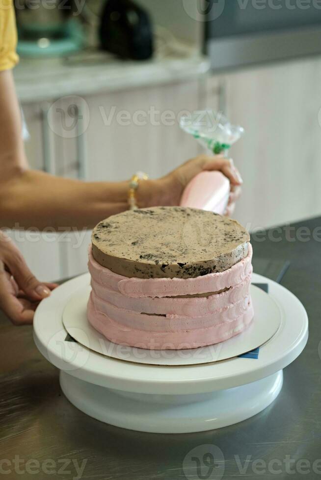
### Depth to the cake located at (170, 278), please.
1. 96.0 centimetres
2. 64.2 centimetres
1

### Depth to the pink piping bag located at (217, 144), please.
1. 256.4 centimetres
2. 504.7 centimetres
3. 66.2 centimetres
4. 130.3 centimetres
4

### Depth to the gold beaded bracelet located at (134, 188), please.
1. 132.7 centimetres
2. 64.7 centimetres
1

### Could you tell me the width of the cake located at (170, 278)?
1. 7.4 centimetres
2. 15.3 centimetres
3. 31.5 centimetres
2

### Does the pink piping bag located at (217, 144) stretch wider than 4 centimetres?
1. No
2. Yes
2

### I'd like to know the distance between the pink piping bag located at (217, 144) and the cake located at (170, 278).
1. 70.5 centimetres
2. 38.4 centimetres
2

